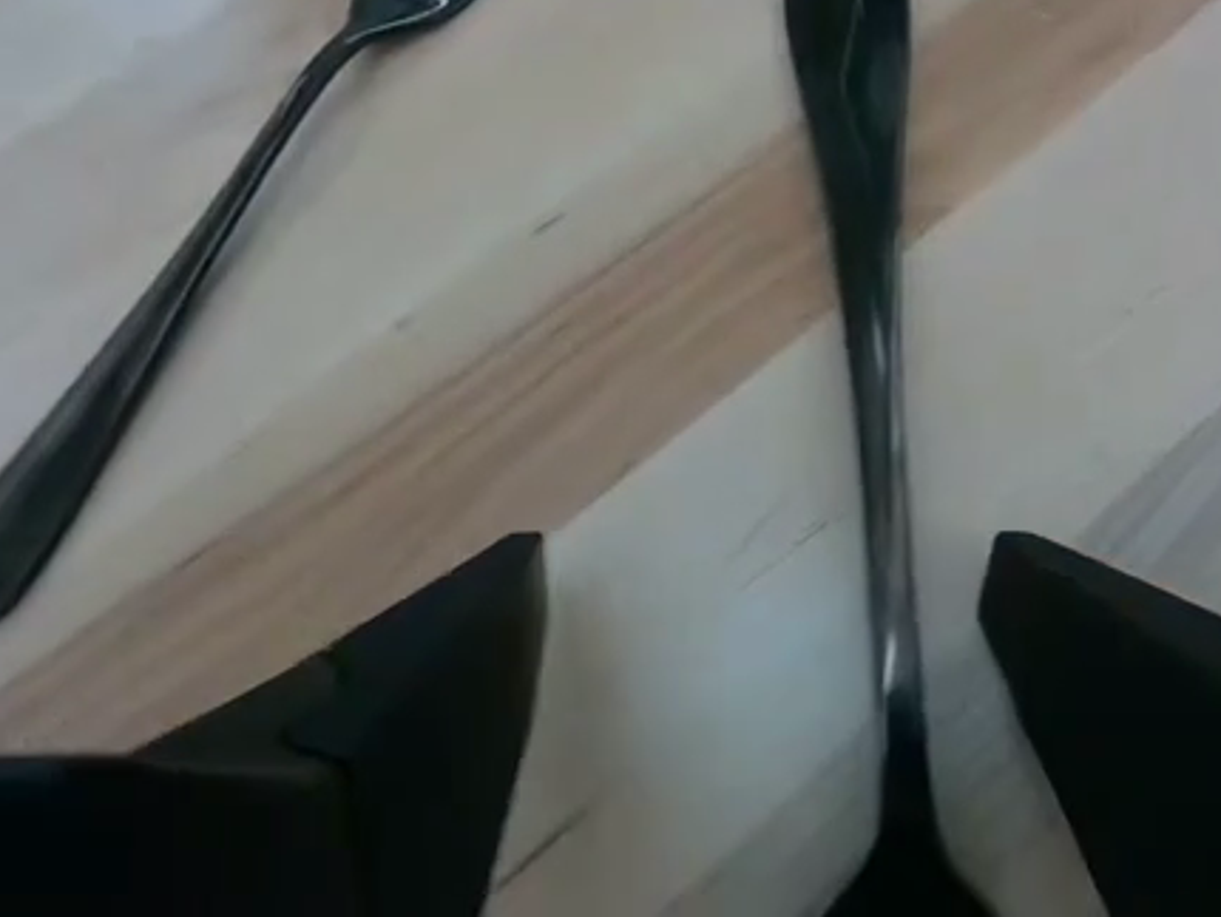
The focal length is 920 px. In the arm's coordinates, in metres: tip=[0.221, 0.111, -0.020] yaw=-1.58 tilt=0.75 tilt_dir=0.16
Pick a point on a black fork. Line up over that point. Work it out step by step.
Black fork: pixel (864, 322)
Going straight down, the gripper lands at: (773, 574)
Error right in the picture ≈ 0.013 m
Error up in the picture ≈ 0.026 m
Picture right, in the arm's axes = (cos(yaw), sin(yaw)) = (cos(-1.58), sin(-1.58)) = (-0.009, -1.000)
Picture up, in the arm's axes = (-sin(yaw), cos(yaw)) = (1.000, -0.009)
Move = error right · picture right + error up · picture up = 0.013 · (-0.009, -1.000) + 0.026 · (1.000, -0.009) = (0.026, -0.013) m
New position = tip + move = (0.221, 0.111) + (0.026, -0.013) = (0.247, 0.098) m
Distance to move = √(0.026² + (-0.013)²) = 0.029 m
Already lined up (within 0.02 m)? 0.029 ≥ 0.02, so no
